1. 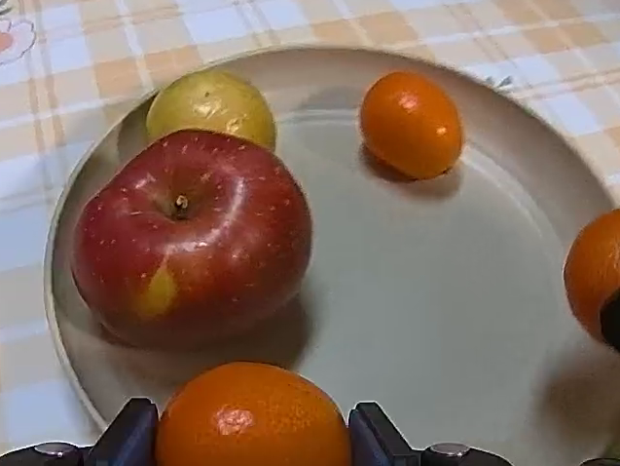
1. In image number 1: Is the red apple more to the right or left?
left
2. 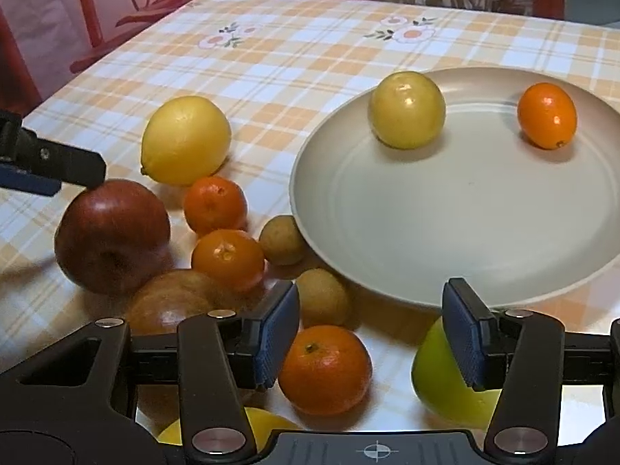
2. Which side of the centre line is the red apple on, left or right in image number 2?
left
